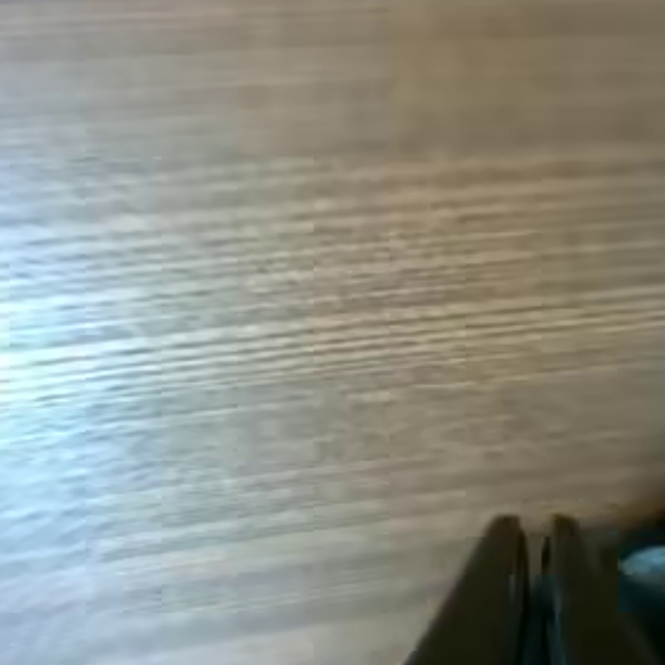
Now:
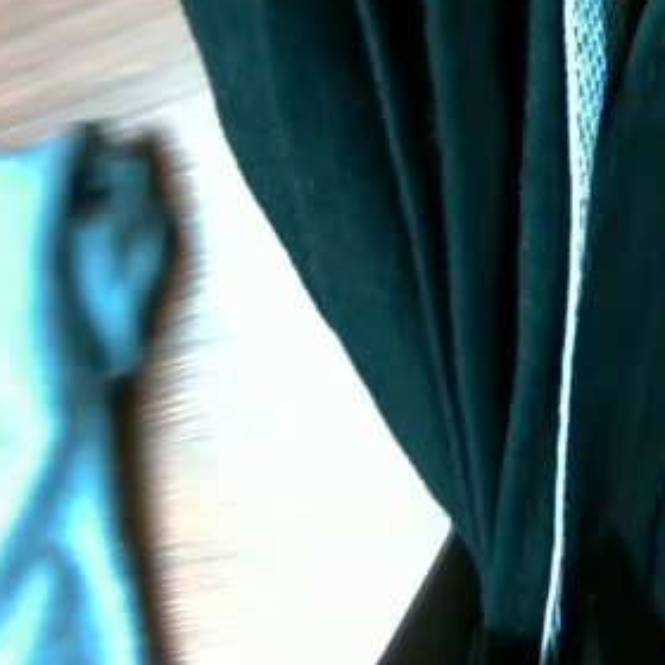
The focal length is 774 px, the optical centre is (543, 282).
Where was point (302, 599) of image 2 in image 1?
out of view
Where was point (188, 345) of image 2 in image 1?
out of view
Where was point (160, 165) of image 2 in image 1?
out of view
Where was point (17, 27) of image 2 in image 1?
out of view
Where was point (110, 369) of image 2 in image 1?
out of view
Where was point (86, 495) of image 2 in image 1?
out of view
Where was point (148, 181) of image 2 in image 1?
out of view
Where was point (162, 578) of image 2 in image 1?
out of view
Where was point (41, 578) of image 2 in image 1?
out of view
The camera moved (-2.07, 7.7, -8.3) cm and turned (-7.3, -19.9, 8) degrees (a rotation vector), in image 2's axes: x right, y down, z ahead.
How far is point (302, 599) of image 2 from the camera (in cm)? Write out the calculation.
In image 1: out of view, so can't triangulate
Depth by eye ≈ 29.8 cm
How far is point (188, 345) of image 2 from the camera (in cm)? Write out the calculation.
In image 1: out of view, so can't triangulate
Depth by eye ≈ 30.1 cm
